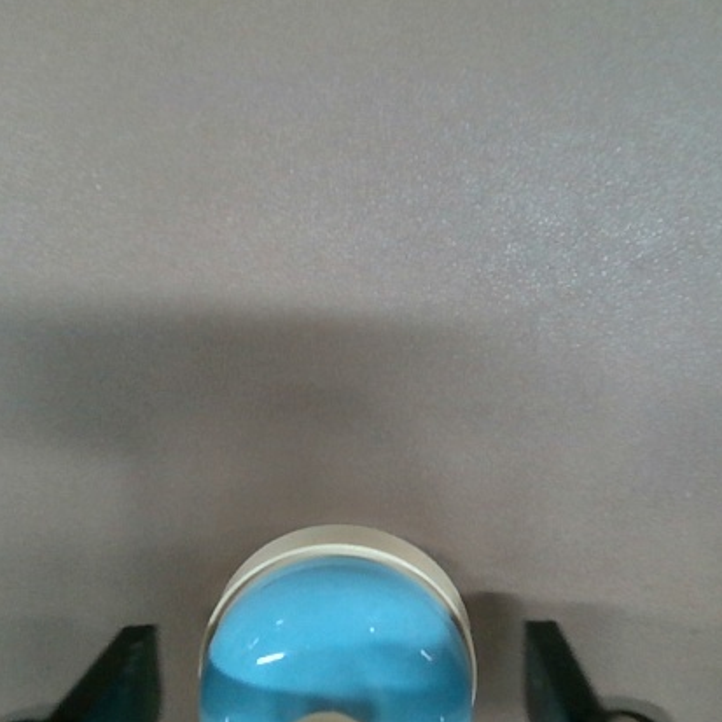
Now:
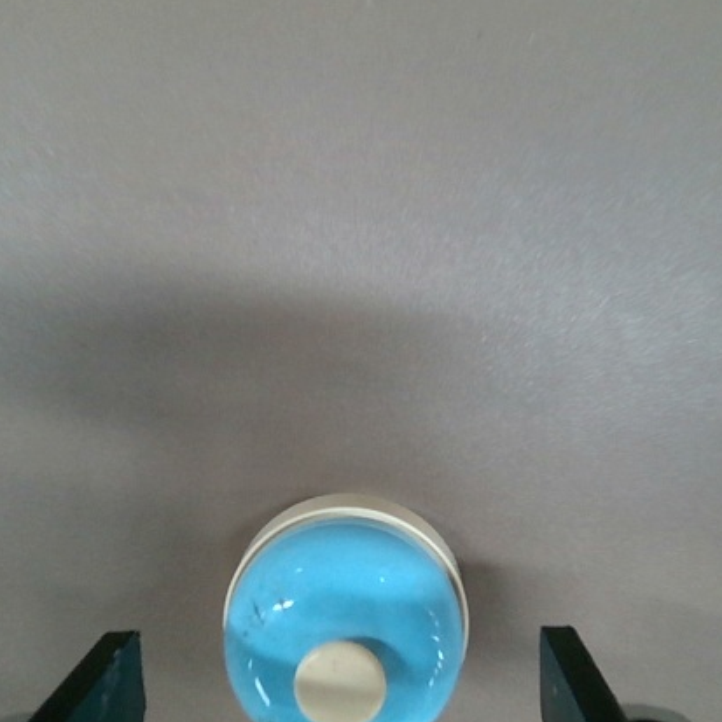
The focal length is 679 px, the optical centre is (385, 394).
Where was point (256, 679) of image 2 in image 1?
moved
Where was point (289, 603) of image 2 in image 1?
moved
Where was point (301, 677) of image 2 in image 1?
moved
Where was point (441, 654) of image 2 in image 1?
moved
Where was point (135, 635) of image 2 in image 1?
on the gripper
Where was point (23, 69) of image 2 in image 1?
out of view
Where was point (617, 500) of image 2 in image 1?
out of view
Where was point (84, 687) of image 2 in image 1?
on the gripper
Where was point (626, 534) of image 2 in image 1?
out of view
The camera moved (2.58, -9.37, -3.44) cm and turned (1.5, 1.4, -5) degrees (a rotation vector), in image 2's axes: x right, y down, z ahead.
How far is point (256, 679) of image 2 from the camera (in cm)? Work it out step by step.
Match in image 1: it moved, so can't triangulate
Depth ≈ 14.7 cm
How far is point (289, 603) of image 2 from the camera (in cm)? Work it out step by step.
Match in image 1: it moved, so can't triangulate
Depth ≈ 14.5 cm
